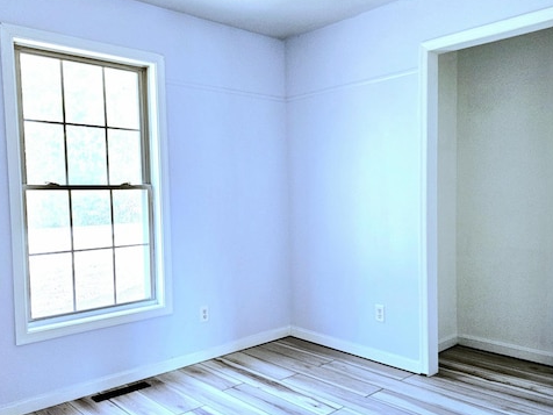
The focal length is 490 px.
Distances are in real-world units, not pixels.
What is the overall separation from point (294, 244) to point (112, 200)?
1.65m

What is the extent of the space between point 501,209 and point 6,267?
11.4ft

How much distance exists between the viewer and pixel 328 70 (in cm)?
393

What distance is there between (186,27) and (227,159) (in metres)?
1.02

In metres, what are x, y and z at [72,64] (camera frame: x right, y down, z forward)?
(-1.30, -0.91, 3.18)

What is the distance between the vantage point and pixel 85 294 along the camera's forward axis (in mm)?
3267

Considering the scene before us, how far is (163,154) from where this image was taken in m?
3.50

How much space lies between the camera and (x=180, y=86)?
142 inches

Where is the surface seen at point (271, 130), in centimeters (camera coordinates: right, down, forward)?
(-4, -66, 420)

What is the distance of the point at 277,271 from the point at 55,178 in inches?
77.2

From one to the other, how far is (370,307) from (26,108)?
107 inches

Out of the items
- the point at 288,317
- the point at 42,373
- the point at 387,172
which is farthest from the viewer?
the point at 288,317

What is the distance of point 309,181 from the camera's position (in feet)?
13.6

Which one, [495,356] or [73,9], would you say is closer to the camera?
[73,9]

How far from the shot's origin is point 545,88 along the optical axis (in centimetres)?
348

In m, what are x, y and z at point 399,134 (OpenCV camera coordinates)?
(0.88, -0.52, 3.44)

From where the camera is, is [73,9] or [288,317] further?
[288,317]

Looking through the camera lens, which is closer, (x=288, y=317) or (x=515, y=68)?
(x=515, y=68)

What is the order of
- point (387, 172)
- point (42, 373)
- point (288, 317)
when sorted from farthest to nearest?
point (288, 317), point (387, 172), point (42, 373)

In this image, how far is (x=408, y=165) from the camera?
134 inches

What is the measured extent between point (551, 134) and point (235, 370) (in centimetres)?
288

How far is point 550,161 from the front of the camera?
347cm

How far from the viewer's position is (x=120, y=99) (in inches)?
134
